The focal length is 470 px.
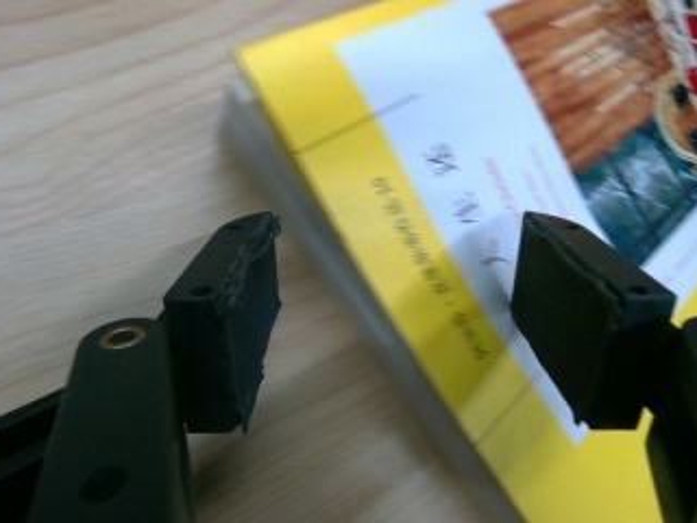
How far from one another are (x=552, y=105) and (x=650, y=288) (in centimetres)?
7.8

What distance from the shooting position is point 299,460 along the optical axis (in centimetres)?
10.0

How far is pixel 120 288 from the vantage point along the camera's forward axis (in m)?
0.100

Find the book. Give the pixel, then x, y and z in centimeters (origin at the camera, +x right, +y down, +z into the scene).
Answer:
(384, 216), at (0.8, -1.0, 10.4)

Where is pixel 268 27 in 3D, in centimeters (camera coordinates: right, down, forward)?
(-2.2, -6.6, 13.3)

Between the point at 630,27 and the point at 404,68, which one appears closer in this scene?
the point at 404,68

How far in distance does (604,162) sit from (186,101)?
11.5 cm

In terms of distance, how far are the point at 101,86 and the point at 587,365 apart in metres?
0.118

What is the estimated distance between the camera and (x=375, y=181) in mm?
104

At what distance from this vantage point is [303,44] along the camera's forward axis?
10.4cm

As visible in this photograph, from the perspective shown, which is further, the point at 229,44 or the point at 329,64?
the point at 229,44

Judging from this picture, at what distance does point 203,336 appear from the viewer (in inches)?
2.70

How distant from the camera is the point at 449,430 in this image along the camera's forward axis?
10.9 cm

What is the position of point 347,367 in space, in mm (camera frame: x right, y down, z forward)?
(0, 25, 110)

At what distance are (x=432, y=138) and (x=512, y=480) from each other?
8.1cm

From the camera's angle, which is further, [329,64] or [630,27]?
[630,27]

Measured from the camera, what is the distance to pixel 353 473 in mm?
103

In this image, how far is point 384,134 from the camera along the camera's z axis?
0.107 m
